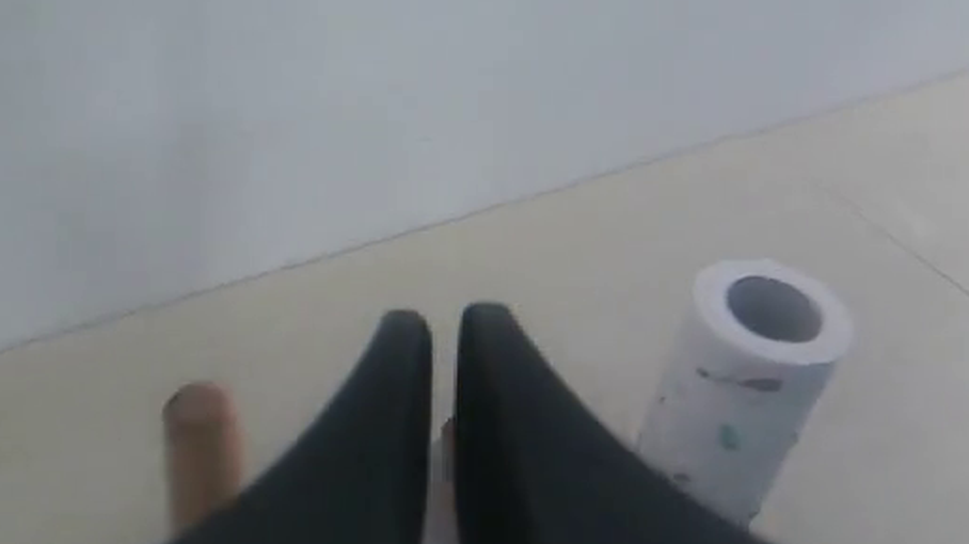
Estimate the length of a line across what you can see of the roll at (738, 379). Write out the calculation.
True size ≈ 7.7 cm
Edge pixels: (676, 344), (807, 418)
Size in the image = √((807 − 676)² + (418 − 344)²) = 150 px
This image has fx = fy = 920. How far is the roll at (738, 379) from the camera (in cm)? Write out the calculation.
Distance = focal length × true size ÷ size in the image = 920 × 7.7 ÷ 150 = 47.2 cm
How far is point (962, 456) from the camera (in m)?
0.72
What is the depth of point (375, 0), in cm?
69.5
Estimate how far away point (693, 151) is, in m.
1.03
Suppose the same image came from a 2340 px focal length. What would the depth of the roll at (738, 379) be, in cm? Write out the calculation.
Distance = focal length × true size ÷ size in the image = 2340 × 7.7 ÷ 150 = 120.1 cm
